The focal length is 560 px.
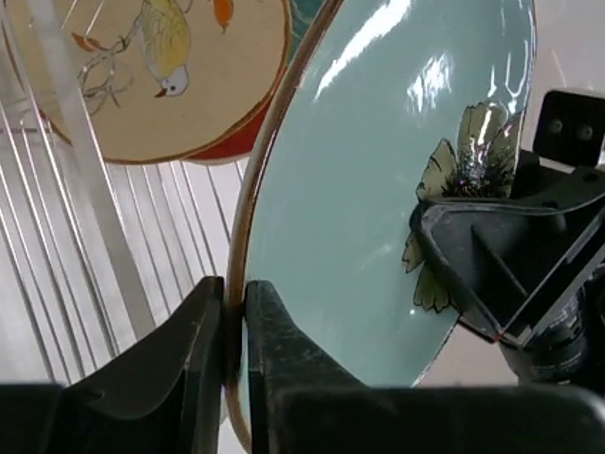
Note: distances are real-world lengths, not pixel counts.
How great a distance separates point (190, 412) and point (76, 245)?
0.363 meters

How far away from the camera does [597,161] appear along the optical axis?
1.060 ft

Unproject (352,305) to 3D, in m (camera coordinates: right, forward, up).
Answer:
(0.019, 0.218, -0.030)

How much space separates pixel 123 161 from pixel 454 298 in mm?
239

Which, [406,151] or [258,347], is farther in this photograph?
[406,151]

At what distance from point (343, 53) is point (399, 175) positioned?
6.7 cm

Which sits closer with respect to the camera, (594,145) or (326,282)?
(326,282)

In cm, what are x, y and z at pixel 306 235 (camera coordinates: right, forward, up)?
(0.1, 18.4, -0.3)

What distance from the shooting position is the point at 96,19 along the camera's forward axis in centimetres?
37.5

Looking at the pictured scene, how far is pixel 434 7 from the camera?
0.629ft

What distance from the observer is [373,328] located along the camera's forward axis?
0.232 m

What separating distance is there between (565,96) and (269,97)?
0.182m

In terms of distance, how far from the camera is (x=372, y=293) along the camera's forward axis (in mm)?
227

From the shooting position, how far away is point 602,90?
3.551 feet

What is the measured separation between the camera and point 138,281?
0.284m

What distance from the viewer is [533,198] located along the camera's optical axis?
279mm

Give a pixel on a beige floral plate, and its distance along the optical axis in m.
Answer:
[154,20], 0.379 m

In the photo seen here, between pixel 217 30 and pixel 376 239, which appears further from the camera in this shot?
pixel 217 30
